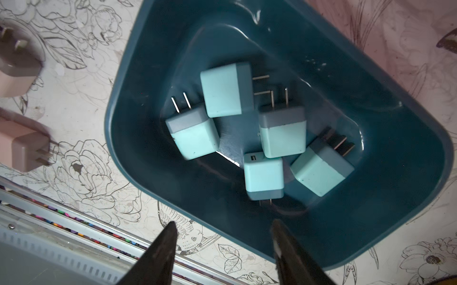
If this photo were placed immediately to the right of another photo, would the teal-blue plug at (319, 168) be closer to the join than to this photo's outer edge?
no
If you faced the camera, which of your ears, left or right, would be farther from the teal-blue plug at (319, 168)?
right
